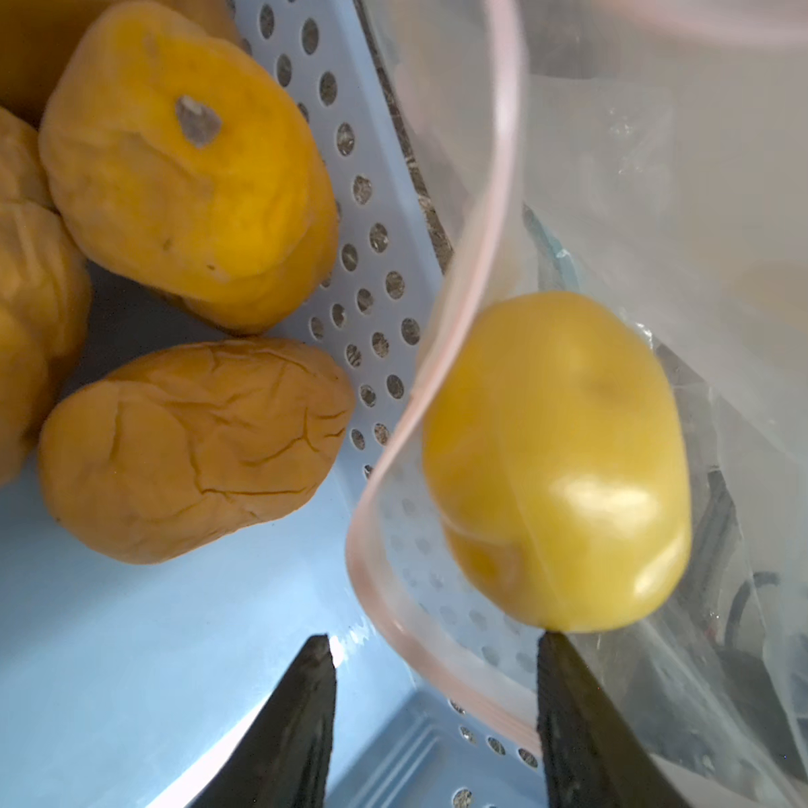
**Question:** To line up the gripper with the smoother yellow potato at (x=191, y=189), which way, left or right, should the gripper be moved in the camera's view?
(a) right
(b) left
**Answer:** b

**Question:** For a person standing where the camera is and facing the same way, which hand, right or left, is nearer to the smoother yellow potato at (x=191, y=189)?
(a) right
(b) left
**Answer:** b

